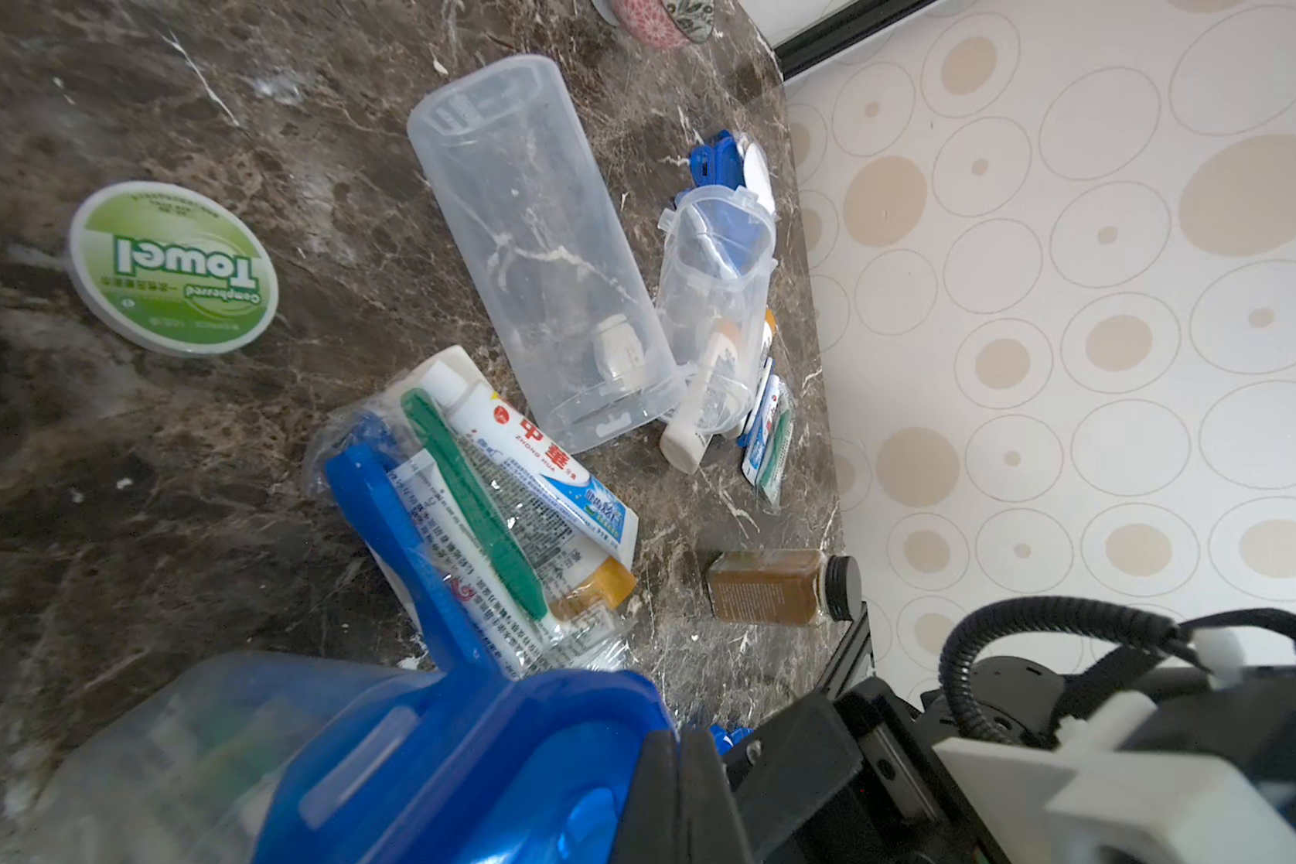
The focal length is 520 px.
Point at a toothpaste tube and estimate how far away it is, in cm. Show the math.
Location: (481, 417)
Endpoints: (428, 361), (633, 556)
Apparent size = √((633 - 428)² + (556 - 361)²) = 283 px
Physical size ≈ 10.6 cm
Distance = focal length · physical size / apparent size = 520 · 10.6 / 283 = 19.5 cm
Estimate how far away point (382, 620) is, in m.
0.200
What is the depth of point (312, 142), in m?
0.195
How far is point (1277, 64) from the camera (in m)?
0.503
